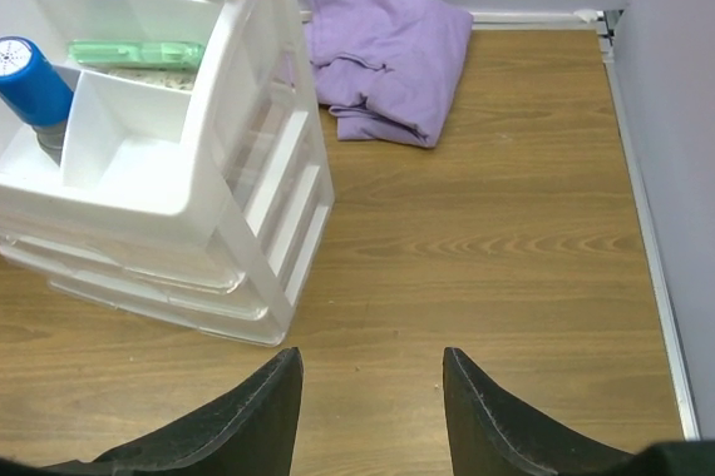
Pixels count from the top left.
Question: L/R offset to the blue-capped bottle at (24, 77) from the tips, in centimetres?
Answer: 15.7 cm left.

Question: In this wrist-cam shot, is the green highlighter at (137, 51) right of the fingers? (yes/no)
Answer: No.

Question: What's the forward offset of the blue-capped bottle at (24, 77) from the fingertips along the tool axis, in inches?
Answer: 5.3 in.

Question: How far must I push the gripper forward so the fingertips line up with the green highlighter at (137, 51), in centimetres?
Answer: 19.6 cm.

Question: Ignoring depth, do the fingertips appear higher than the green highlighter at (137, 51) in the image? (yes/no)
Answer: No.

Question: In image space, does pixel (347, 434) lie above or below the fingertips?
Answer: Below.

